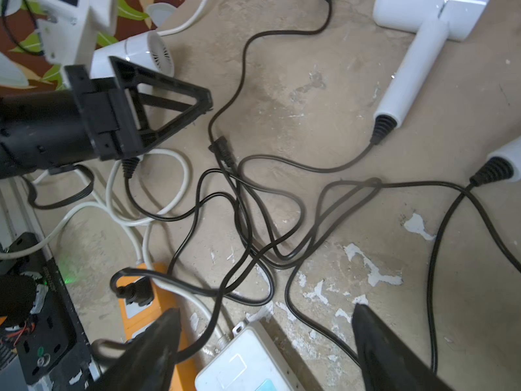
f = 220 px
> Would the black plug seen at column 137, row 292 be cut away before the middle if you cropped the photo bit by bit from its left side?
Yes.
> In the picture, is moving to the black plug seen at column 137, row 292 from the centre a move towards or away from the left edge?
Towards.
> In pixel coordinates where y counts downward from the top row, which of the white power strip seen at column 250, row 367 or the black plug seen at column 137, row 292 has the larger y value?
The white power strip.
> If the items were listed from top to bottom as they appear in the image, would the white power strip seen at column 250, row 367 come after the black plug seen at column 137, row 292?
Yes.
